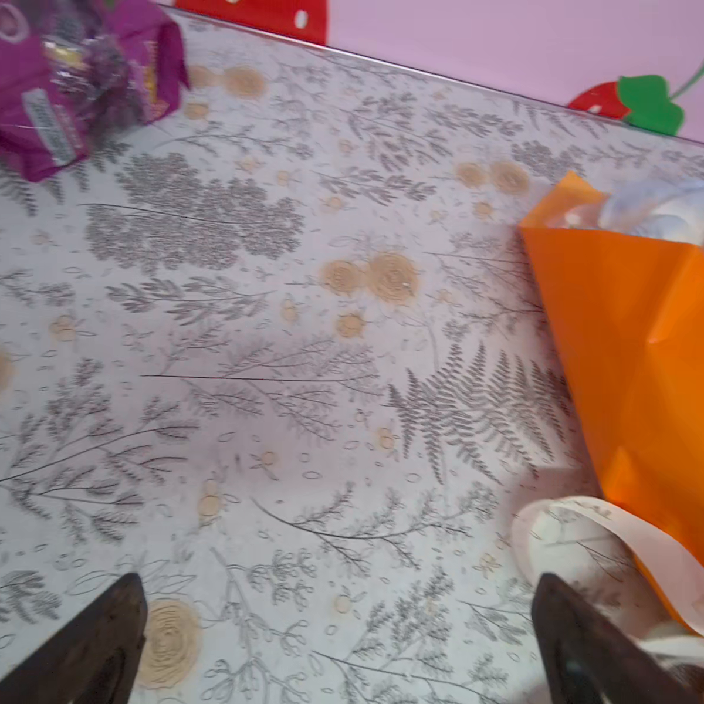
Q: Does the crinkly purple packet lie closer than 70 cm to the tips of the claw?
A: yep
